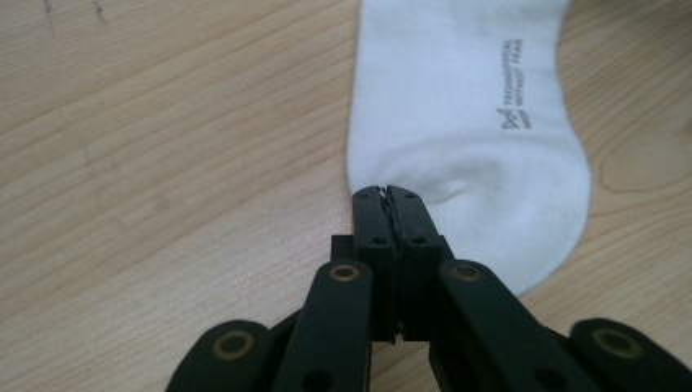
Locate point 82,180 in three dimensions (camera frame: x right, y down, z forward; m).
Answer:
(-0.100, -0.006, 0.134)

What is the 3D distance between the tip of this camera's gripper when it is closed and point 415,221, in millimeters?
31

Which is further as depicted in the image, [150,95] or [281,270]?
[150,95]

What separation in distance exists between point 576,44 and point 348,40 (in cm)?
9.6

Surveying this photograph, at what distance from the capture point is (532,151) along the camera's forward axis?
113mm

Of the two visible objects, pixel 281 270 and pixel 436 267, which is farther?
pixel 281 270

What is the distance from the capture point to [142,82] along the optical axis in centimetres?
14.7

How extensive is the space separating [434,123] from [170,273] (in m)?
0.105

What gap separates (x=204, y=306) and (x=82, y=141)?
0.084 metres

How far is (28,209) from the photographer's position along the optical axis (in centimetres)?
13.1

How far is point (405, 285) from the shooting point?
7.7cm

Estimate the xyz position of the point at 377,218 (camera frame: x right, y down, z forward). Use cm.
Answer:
(0.8, 0.5, 8.7)

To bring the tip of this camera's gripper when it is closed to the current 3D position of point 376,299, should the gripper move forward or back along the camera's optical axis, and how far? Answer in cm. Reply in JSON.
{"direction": "back", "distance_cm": 3.5}

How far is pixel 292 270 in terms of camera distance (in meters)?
0.121

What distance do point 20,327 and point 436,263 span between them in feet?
0.453

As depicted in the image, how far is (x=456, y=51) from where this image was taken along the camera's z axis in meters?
0.147

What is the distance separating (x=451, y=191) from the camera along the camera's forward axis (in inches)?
4.35

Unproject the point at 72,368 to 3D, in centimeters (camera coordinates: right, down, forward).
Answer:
(-8.8, 5.5, 11.3)

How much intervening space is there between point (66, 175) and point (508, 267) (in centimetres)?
15.9

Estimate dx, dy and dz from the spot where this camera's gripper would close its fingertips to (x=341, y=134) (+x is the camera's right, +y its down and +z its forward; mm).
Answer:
(-11, -31, 21)

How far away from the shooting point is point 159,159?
0.446 feet

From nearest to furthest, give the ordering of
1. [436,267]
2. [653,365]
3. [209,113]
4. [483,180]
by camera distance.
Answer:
[653,365] → [436,267] → [483,180] → [209,113]

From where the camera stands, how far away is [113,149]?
0.451 feet

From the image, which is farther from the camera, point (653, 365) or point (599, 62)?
point (599, 62)

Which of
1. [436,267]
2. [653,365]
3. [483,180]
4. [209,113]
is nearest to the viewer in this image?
[653,365]

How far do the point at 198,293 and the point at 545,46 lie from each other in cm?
16.6

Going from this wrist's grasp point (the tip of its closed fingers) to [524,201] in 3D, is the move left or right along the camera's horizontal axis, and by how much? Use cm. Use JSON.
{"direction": "right", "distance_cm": 4.3}
